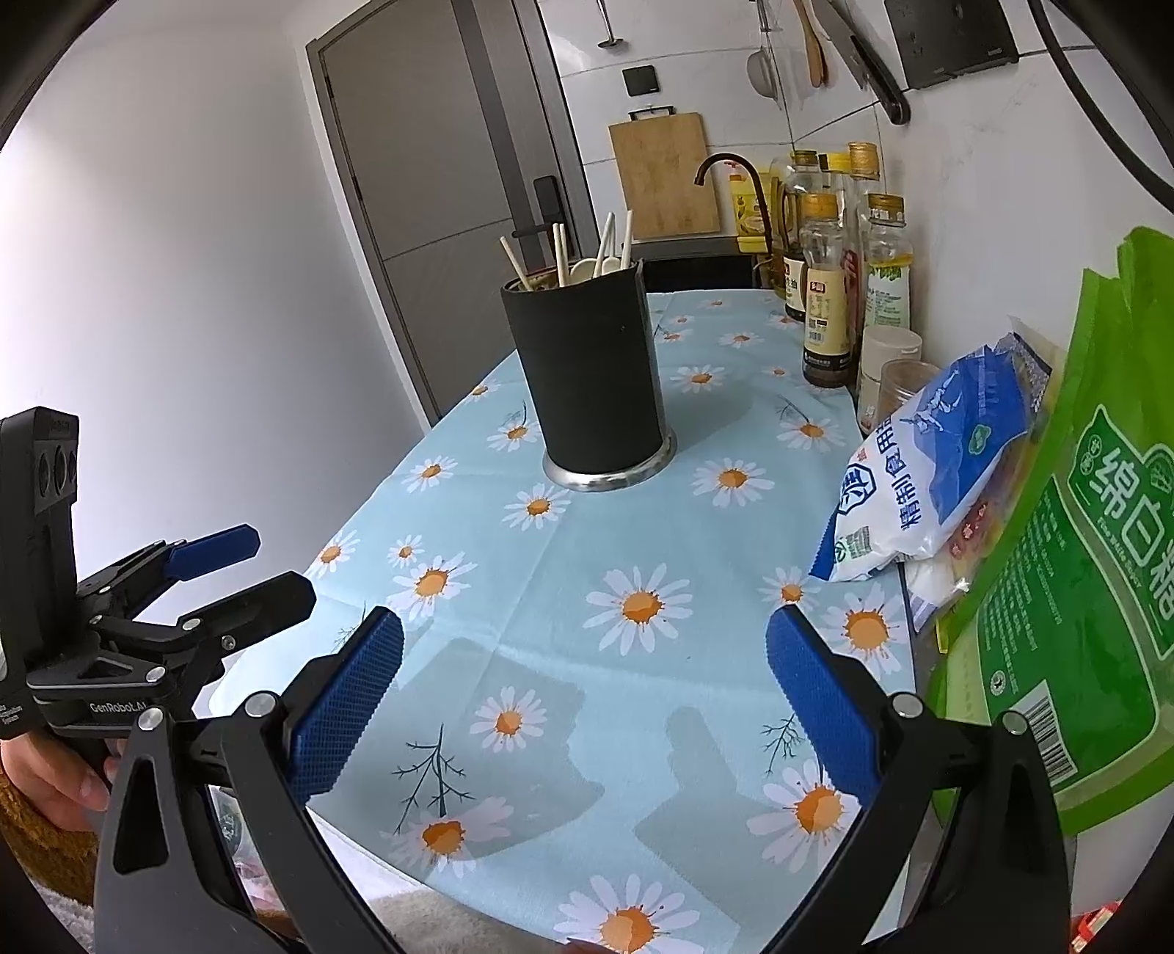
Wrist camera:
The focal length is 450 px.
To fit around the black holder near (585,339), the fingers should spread 9.9 cm.
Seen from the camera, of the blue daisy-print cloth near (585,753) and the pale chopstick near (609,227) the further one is the pale chopstick.
